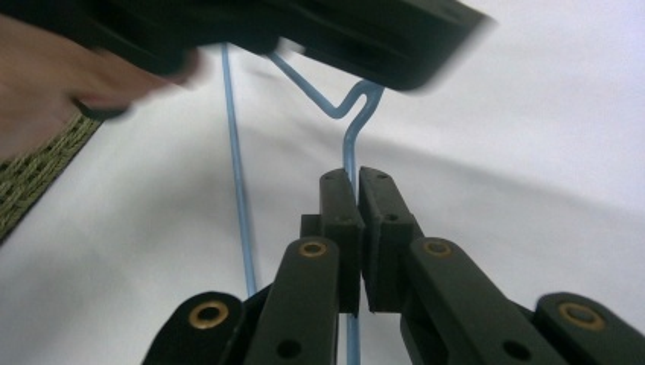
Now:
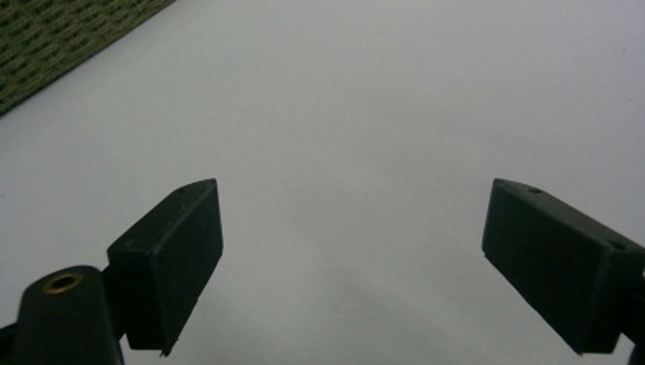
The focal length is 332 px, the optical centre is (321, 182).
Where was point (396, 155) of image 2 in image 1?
hidden
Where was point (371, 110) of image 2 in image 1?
hidden
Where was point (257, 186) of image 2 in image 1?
out of view
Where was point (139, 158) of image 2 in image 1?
[113, 343]
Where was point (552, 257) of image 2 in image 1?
on the gripper
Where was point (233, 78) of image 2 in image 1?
[211, 198]
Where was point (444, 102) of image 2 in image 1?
[534, 222]
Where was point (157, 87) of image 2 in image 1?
[125, 220]
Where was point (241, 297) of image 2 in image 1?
out of view
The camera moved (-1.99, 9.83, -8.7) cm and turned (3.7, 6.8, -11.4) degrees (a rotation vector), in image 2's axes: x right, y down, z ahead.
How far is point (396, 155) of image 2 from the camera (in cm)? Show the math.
Same point in image 1: hidden, so can't triangulate
Depth by eye ≈ 21.8 cm
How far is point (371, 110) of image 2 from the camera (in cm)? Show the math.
Same point in image 1: hidden, so can't triangulate
Depth by eye ≈ 24.2 cm
